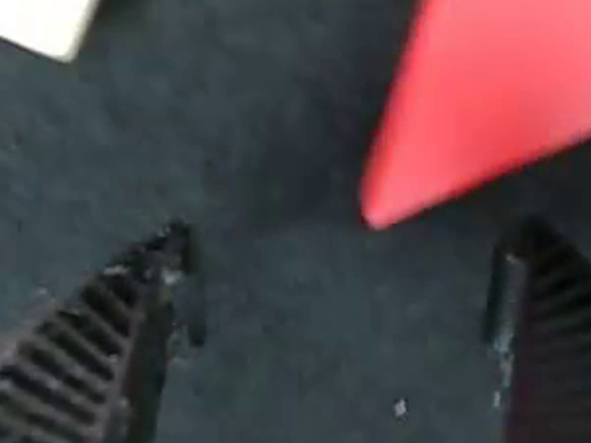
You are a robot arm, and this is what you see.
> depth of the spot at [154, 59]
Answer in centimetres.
11.4 cm
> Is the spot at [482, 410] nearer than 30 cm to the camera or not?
yes
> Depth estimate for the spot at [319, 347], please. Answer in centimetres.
14.5 cm
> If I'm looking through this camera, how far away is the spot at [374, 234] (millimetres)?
131 mm
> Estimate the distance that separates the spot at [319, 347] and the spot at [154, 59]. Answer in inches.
2.2 in
